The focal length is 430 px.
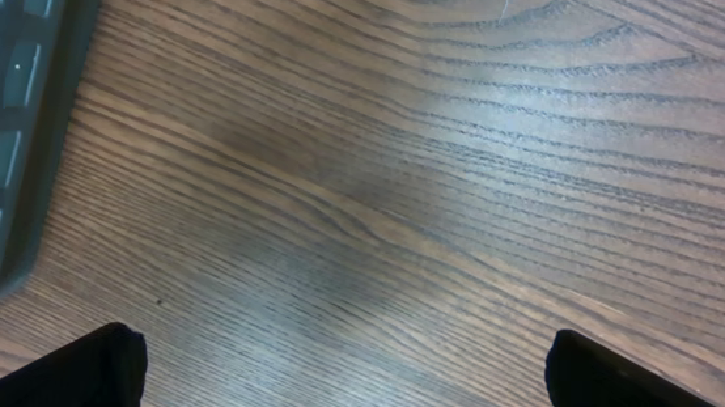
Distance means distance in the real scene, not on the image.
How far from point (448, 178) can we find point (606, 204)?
76mm

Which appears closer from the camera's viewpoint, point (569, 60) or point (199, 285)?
point (569, 60)

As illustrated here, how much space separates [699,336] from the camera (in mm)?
218

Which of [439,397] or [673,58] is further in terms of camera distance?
[439,397]

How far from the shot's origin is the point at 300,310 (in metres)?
0.226

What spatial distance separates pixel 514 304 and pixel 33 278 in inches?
10.40

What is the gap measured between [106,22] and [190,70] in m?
0.048

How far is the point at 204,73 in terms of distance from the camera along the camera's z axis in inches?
8.04

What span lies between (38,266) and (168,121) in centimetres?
11.6

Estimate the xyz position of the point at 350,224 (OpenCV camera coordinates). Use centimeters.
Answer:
(-0.7, 1.1, 21.6)

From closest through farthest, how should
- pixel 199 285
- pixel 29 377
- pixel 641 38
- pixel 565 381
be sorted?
pixel 29 377, pixel 565 381, pixel 641 38, pixel 199 285

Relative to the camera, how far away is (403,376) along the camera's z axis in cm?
23.1

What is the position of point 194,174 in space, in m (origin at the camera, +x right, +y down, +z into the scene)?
(-0.087, -0.015, 0.214)

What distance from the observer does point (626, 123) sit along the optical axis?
7.88 inches

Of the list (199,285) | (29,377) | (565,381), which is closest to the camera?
(29,377)

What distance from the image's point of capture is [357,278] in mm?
221

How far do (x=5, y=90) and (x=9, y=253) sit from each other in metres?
0.099

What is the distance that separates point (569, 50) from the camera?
19.5cm

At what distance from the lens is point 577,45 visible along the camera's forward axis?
7.65 inches

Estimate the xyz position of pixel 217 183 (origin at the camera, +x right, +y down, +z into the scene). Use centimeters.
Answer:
(-7.4, -1.0, 21.5)

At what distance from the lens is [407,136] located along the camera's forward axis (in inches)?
8.10

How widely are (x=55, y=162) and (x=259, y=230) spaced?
0.372 ft
